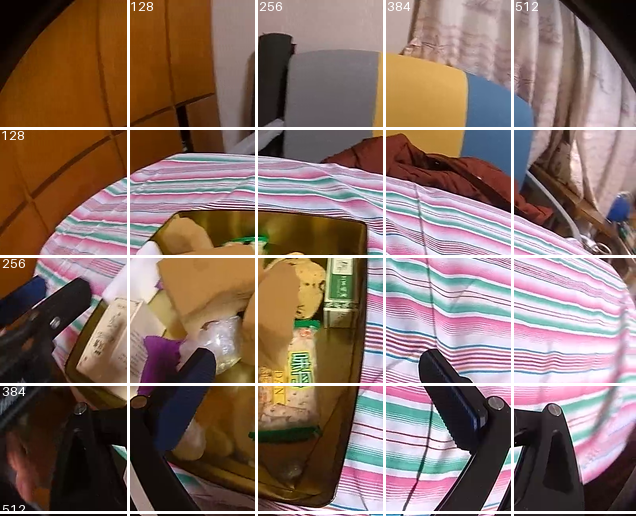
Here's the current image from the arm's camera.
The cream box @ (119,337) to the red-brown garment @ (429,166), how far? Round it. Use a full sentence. The distance from the cream box @ (119,337) to the red-brown garment @ (429,166) is 73 centimeters.
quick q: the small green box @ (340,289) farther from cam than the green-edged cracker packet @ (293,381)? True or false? true
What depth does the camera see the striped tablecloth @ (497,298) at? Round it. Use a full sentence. In camera coordinates, the striped tablecloth @ (497,298) has a depth of 26 centimeters.
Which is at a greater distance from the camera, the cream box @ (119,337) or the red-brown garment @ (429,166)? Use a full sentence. Given the cream box @ (119,337) and the red-brown garment @ (429,166), the farther one from the lens is the red-brown garment.
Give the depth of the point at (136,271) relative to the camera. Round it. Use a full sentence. The range from the camera to the point at (136,271) is 23 centimeters.
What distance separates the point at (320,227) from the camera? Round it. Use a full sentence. The range from the camera to the point at (320,227) is 29 centimeters.
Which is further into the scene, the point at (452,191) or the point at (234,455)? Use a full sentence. Depth comparison of the point at (452,191) and the point at (234,455): the farther is the point at (452,191).
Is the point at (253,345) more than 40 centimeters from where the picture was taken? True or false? false
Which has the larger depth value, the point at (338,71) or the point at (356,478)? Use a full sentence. Ranking the point at (338,71) and the point at (356,478) by depth, the farther comes out as the point at (338,71).
